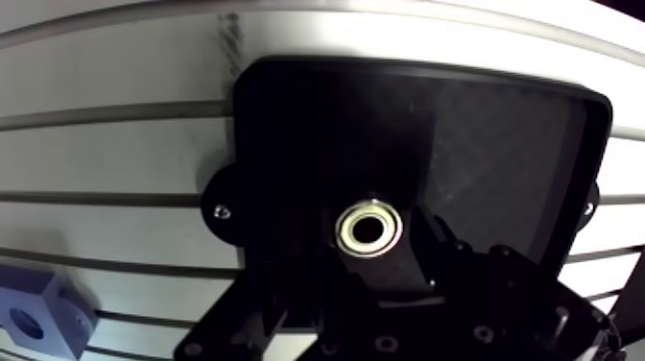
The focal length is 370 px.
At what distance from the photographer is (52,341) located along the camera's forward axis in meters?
0.216

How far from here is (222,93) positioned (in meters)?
0.164

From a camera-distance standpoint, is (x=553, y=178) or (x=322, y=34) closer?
(x=322, y=34)

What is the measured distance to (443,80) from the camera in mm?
160

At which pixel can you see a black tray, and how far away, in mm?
(498, 125), 169 mm

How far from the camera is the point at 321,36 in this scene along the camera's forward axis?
0.502 ft

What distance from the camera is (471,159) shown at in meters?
0.178

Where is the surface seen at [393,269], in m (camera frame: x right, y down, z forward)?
(0.050, 0.050, 0.210)

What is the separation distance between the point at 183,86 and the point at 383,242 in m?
0.124

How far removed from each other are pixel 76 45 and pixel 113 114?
0.043 metres

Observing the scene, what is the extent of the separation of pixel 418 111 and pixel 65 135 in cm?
18.6

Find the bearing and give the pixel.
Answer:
[370, 229]

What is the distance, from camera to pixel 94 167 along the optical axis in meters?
0.179

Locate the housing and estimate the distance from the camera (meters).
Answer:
(30, 321), 0.216 meters

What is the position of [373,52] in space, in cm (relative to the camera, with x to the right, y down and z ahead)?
(2.9, -5.9, 15.7)

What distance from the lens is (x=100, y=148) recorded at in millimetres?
175

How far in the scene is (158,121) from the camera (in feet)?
0.556

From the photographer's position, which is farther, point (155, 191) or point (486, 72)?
point (155, 191)

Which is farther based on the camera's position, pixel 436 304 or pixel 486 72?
pixel 486 72
